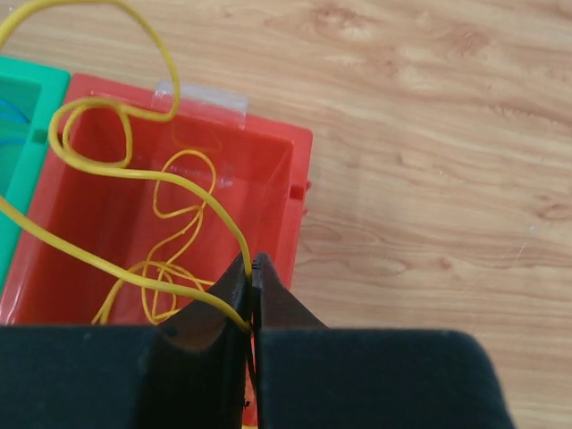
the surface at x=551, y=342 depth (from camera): 28.9 centimeters.
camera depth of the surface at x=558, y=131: 32.9 centimeters.
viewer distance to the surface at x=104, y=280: 22.9 centimeters.
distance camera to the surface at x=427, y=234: 28.5 centimeters.
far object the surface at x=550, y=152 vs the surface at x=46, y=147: The surface at x=550, y=152.
